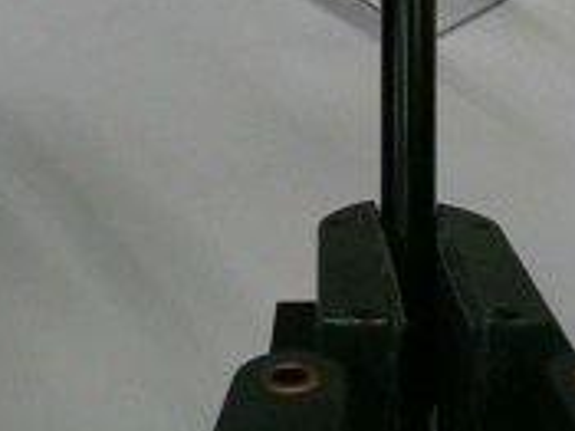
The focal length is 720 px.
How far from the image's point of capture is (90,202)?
24.4 cm

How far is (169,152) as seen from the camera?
260 mm

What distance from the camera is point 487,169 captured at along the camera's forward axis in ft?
0.819

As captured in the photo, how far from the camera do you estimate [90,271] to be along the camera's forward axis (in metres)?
0.225

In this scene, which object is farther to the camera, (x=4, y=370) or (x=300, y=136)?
(x=300, y=136)

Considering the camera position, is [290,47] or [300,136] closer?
[300,136]

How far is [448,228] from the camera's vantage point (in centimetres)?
8.8

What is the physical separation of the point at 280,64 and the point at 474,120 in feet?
0.269

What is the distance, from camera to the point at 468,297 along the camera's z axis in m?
0.076

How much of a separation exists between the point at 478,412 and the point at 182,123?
0.699 feet

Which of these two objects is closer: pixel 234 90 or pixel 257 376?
pixel 257 376

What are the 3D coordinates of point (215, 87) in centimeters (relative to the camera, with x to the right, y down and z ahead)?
(-2.8, -5.0, 28.4)

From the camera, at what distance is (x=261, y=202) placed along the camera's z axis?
0.242 metres

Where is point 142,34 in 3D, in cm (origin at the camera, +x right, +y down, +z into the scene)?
(-6.0, -7.7, 30.8)

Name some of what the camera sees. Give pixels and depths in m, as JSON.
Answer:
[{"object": "brush", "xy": [402, 57], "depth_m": 0.080}]

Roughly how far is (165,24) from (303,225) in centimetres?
12.9

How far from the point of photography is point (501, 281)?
0.252ft
